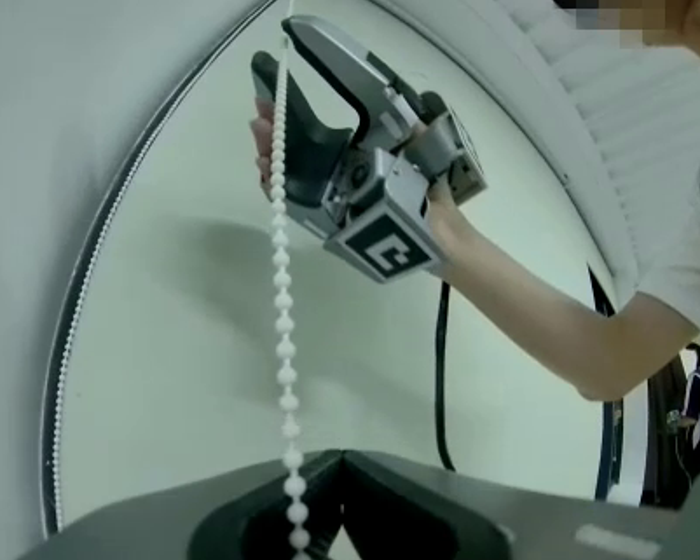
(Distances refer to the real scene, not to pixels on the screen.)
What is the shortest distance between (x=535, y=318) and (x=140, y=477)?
0.36 metres

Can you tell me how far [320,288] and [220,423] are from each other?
0.517ft

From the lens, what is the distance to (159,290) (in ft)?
0.64

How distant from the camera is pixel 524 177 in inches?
32.89

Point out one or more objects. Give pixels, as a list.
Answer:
- bead chain [285,307]

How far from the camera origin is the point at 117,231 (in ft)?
0.61

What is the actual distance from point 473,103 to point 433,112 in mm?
904

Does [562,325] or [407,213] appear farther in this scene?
[562,325]

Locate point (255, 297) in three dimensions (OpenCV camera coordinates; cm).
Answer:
(-8.7, 1.5, 23.4)

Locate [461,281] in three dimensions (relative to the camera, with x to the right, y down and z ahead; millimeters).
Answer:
(94, 0, 213)

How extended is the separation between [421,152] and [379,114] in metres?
0.04

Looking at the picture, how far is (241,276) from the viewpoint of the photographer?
23.4 cm

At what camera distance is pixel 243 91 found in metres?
0.31

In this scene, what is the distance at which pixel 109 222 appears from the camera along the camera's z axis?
0.603 feet

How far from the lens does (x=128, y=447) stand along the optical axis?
138 millimetres

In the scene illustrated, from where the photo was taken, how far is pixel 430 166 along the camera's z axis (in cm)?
16.3

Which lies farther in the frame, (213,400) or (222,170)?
(222,170)
